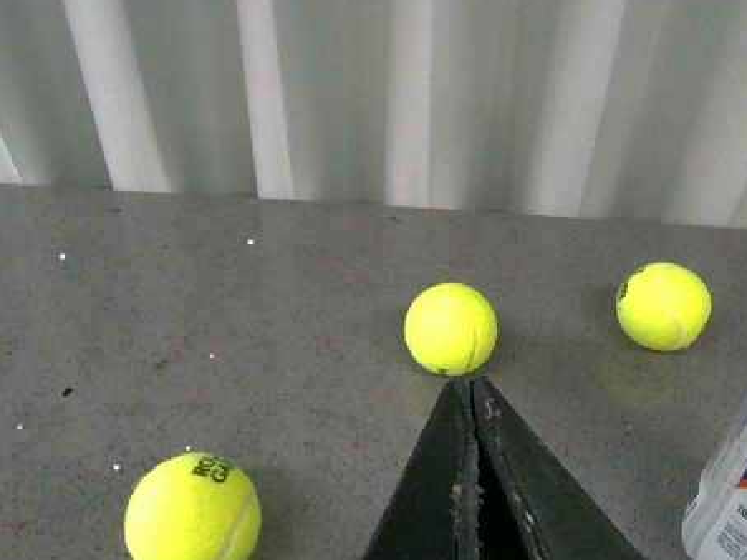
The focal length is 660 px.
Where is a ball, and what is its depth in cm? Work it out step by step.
Pixel: (191, 522)
Edges: (125, 543), (257, 499)
Size in the image = √((257 - 125)² + (543 - 499)²) = 139 px
Real size ≈ 6.5 cm
Depth = focal length · real size / size in the image = 660 · 6.5 / 139 = 30.9 cm
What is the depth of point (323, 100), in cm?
63.7
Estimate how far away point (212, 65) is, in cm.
63.6
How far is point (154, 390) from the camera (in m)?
0.46
